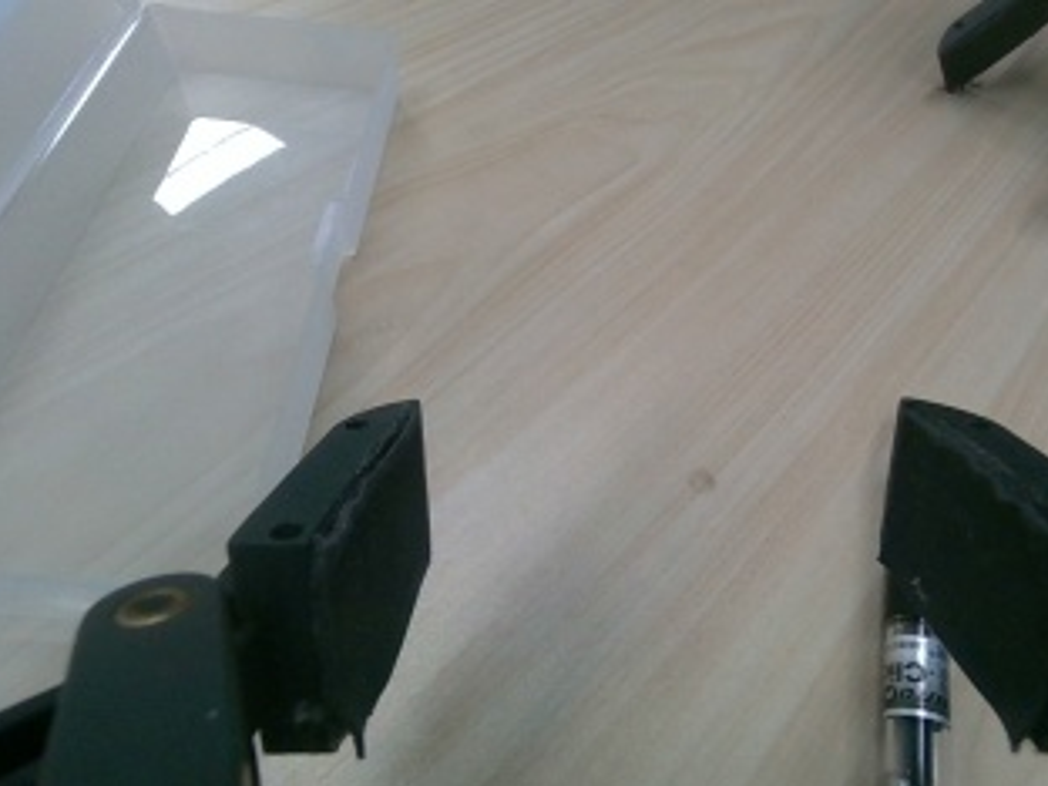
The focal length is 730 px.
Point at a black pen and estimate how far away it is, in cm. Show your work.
Position in the image: (911, 653)
Opposite edges: (883, 690), (943, 691)
Span in the image = sqrt((943 - 883)^2 + (691 - 690)^2) = 60 px
Physical span ≈ 1.1 cm
Depth = focal length * physical span / span in the image = 730 * 1.1 / 60 = 13.4 cm
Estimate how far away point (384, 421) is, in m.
0.093
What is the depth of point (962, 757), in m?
0.141
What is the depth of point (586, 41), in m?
0.261
